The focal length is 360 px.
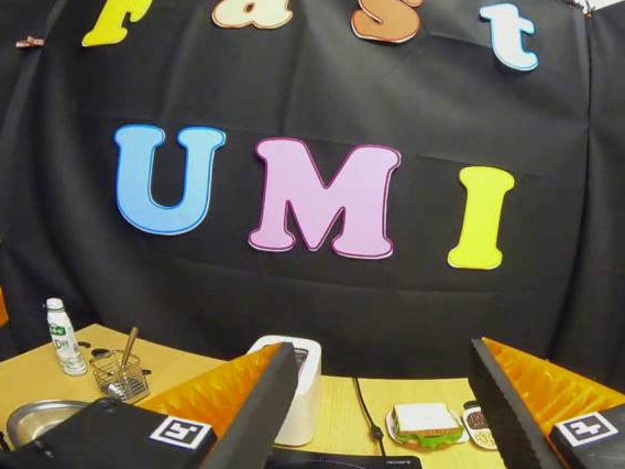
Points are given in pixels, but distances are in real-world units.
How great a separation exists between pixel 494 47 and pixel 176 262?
112.6 centimetres

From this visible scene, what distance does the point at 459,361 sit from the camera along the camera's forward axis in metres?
0.92

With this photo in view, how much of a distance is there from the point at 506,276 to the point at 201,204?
851mm

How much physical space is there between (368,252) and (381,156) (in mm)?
271

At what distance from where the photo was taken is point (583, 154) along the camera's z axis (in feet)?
2.77

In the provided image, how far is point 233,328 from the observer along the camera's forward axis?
0.91 m

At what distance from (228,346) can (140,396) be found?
1.146ft

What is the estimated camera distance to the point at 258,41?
0.82 meters

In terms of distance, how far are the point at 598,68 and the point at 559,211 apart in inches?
23.67

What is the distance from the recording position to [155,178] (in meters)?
0.86

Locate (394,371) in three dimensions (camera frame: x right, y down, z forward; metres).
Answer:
(0.211, 0.448, 0.925)

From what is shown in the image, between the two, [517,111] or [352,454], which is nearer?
[352,454]

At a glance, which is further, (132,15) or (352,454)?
(132,15)

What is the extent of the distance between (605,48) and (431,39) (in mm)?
667

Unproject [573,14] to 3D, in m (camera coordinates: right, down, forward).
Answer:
(0.912, -0.885, 0.780)

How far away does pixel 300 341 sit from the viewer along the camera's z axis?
2.255 feet

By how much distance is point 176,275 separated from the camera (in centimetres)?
89.5

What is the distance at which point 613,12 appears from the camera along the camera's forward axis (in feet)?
2.19

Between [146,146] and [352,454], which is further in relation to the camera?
[146,146]

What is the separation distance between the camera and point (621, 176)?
74.0 centimetres

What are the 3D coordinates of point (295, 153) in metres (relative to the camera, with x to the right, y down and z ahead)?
(-0.045, -0.219, 0.842)
